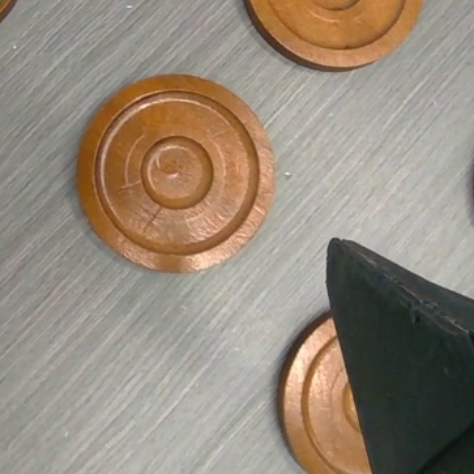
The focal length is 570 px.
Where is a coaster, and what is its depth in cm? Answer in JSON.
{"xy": [174, 163], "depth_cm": 31.5}
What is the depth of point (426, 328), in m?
0.09
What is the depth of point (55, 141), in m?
0.32
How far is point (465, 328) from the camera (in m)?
0.09
